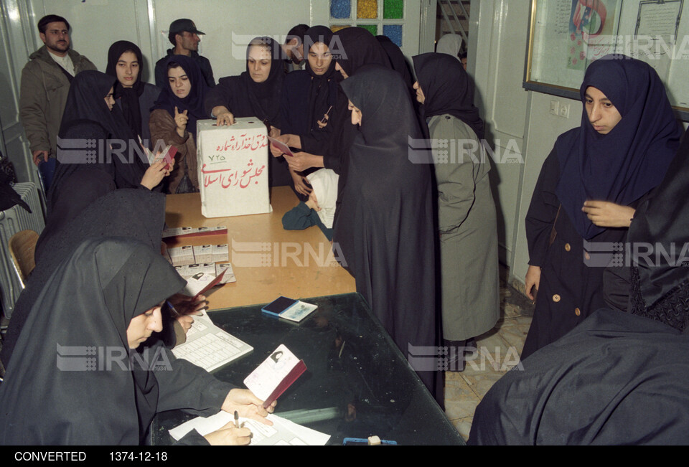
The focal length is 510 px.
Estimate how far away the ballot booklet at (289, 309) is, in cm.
174.5
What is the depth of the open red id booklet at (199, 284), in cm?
183.0
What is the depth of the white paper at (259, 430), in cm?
122.2
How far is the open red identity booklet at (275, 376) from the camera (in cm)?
138.6
